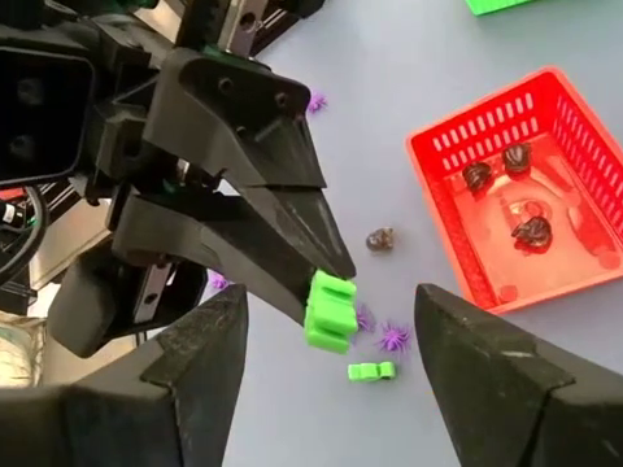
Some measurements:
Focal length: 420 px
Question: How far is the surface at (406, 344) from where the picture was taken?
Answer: Roughly 33.0 cm

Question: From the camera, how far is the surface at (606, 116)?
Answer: Roughly 32.2 cm

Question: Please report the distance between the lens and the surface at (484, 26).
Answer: Roughly 40.7 cm

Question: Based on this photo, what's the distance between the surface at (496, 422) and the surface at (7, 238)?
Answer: Roughly 80.7 cm

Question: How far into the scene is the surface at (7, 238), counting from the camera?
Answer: Roughly 67.5 cm

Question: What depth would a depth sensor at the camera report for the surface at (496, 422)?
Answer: Roughly 7.5 cm

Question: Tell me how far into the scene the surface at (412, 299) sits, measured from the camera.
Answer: Roughly 34.1 cm

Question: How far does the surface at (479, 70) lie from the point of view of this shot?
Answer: Roughly 39.1 cm

